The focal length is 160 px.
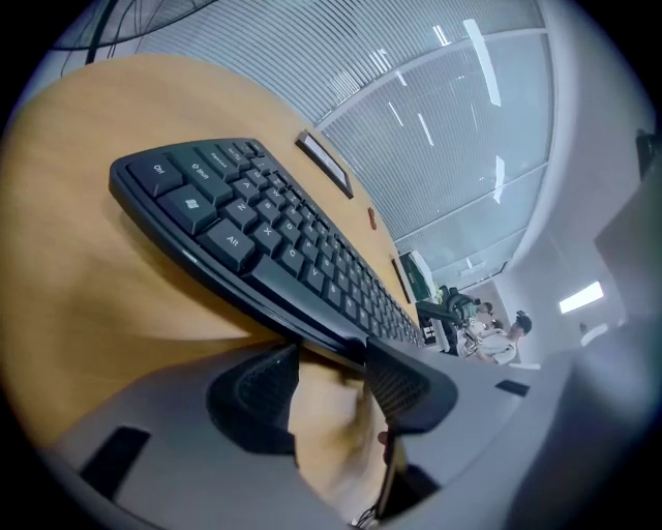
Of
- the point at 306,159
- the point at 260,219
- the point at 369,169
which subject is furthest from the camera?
the point at 369,169

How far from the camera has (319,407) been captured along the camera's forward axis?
4.07 inches

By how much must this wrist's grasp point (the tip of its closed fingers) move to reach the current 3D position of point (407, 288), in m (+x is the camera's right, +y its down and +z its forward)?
(0.228, 0.021, 0.346)

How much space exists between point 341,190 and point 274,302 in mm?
372

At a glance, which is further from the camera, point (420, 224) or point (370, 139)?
point (420, 224)

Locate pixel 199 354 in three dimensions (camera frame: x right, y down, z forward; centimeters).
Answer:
(-7.2, 4.9, 6.3)

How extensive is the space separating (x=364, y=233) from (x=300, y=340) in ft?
1.100

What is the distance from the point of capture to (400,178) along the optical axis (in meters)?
0.815

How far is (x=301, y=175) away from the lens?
0.796 ft

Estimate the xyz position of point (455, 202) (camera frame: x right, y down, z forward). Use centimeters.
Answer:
(93.6, -46.9, 94.9)

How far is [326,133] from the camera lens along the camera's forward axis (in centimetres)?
59.9

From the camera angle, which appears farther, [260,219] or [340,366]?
[340,366]

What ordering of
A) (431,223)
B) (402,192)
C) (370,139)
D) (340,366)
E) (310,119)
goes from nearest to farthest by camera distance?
(340,366)
(310,119)
(370,139)
(402,192)
(431,223)

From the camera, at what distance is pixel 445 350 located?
96.5 centimetres

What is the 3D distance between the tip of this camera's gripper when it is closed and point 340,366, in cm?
5.9

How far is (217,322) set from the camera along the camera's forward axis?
0.262 ft

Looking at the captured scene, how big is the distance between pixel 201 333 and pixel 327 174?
384 millimetres

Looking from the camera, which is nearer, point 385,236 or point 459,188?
point 385,236

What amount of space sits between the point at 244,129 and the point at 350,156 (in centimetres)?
68.4

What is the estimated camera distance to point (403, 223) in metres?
1.137

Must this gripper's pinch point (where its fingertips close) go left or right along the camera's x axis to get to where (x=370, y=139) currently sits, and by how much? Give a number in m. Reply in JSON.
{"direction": "right", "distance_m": 0.184}

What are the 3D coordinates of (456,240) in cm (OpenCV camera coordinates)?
(129.1, -24.7, 135.1)

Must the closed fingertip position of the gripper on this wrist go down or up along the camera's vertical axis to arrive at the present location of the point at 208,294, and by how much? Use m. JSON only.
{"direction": "up", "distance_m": 0.035}

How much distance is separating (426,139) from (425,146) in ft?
0.134

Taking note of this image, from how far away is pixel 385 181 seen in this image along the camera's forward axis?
835 mm

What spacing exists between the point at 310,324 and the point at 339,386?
3.58 inches

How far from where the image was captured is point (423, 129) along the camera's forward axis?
565 millimetres
